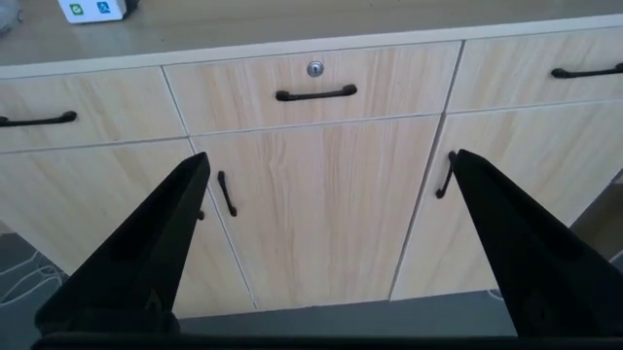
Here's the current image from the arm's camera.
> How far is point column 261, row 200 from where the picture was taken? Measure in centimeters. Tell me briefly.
From the lens, point column 261, row 200 is about 68 centimeters away.
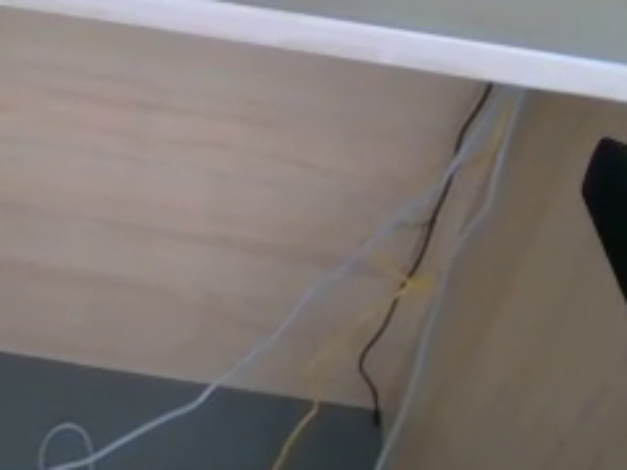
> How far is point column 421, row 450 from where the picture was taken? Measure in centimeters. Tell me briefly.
From the lens, point column 421, row 450 is about 108 centimeters away.
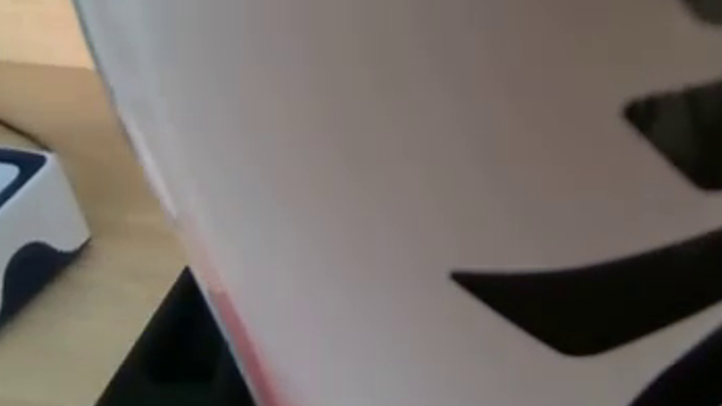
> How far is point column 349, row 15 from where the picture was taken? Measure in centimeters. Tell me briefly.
From the lens, point column 349, row 15 is about 4 centimeters away.
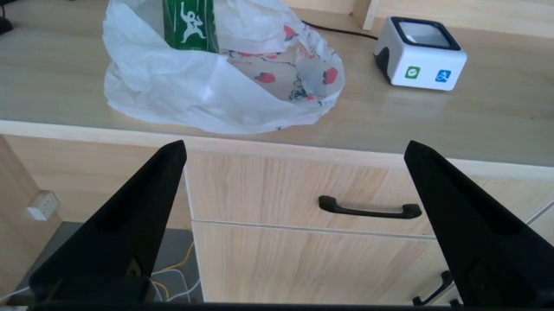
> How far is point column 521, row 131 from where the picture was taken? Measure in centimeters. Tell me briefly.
From the lens, point column 521, row 131 is about 36 centimeters away.
